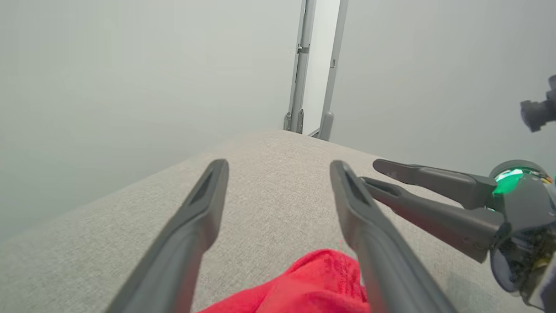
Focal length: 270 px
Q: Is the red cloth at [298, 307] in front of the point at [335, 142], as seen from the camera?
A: yes
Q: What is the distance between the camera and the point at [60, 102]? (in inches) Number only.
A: 19.3
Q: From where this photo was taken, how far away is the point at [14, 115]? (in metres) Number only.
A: 0.441
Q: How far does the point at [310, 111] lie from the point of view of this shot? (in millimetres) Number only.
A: 1117
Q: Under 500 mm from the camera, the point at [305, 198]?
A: yes
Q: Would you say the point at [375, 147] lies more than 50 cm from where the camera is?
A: yes
